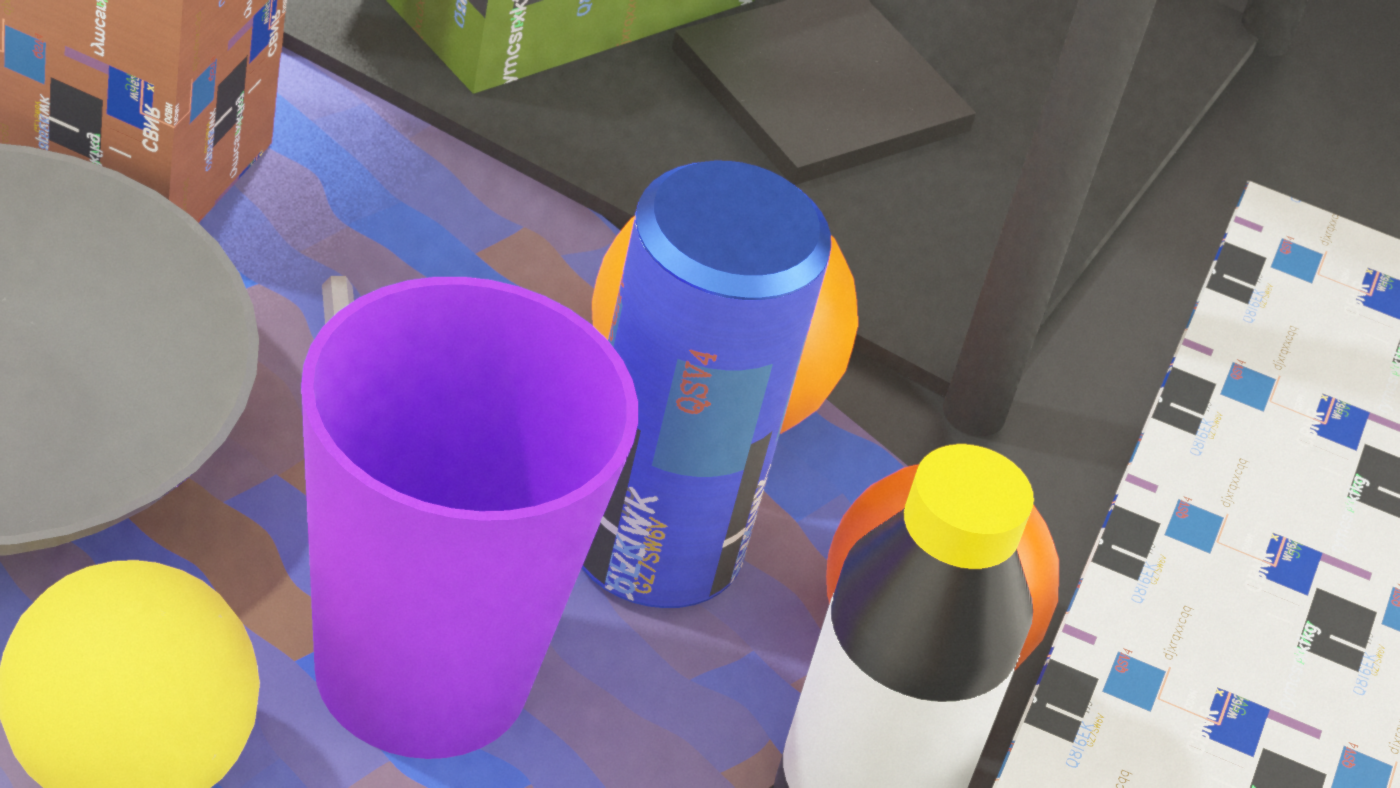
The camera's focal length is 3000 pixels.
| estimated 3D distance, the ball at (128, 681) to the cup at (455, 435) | 5 in |
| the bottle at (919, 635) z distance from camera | 30 in |
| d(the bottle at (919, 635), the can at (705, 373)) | 4 in |
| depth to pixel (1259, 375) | 36 in |
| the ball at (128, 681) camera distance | 29 in |
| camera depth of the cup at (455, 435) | 32 in |
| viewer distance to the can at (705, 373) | 32 in |
